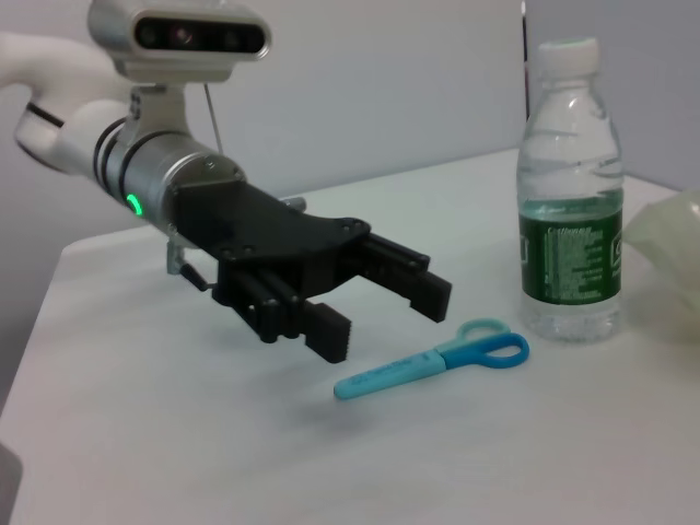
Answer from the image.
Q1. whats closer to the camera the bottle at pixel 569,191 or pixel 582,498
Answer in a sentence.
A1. Comparing how far the bottle at pixel 569,191 and pixel 582,498 are from the camera, the nearer is pixel 582,498.

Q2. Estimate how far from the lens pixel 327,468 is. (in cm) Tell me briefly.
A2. In camera coordinates, pixel 327,468 has a depth of 33 cm.

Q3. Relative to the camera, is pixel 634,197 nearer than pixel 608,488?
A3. No.

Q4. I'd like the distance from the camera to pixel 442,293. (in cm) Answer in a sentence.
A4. From the viewpoint of this photo, pixel 442,293 is 31 cm away.

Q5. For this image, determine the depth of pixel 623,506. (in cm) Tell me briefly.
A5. The picture puts pixel 623,506 at a depth of 28 cm.

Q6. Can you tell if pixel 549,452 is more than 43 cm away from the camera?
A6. No.

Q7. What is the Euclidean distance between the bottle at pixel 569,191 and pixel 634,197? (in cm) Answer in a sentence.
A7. The 3D distance between the bottle at pixel 569,191 and pixel 634,197 comes to 31 cm.

